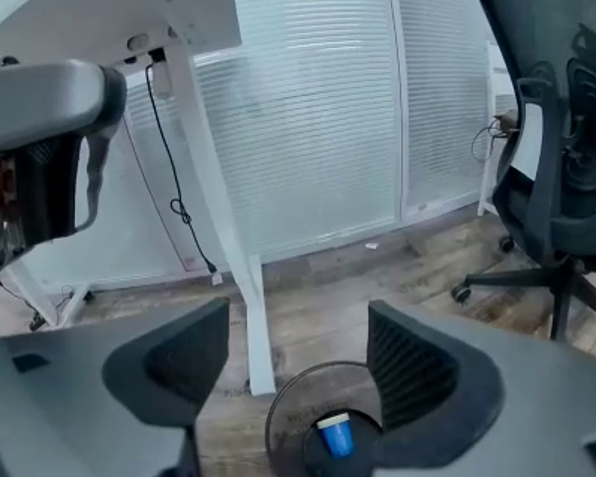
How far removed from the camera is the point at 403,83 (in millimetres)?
703

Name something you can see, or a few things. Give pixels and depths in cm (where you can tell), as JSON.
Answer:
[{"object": "black trash bin", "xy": [276, 455]}, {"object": "wood floor", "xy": [418, 264], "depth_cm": 87.4}, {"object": "blue paper cup", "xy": [334, 434]}]

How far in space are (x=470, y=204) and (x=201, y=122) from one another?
1415mm

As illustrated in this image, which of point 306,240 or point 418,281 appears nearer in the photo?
point 418,281

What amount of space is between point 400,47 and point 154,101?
37.44 inches

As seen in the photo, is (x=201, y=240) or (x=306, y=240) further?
(x=306, y=240)

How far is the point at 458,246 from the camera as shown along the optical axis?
896 mm

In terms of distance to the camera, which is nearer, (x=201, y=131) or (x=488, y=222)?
(x=201, y=131)

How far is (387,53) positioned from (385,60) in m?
0.031

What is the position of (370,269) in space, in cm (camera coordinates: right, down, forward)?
(29.3, 13.0, 90.7)

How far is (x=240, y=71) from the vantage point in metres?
0.607

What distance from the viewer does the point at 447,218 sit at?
1066 millimetres

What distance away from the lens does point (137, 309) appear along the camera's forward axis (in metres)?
0.858

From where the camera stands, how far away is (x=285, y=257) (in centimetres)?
103.2

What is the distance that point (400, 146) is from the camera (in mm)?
858

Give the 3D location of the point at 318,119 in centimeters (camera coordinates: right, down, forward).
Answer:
(7.7, -43.7, 74.9)

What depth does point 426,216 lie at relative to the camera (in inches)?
42.74

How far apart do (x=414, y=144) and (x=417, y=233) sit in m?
0.422
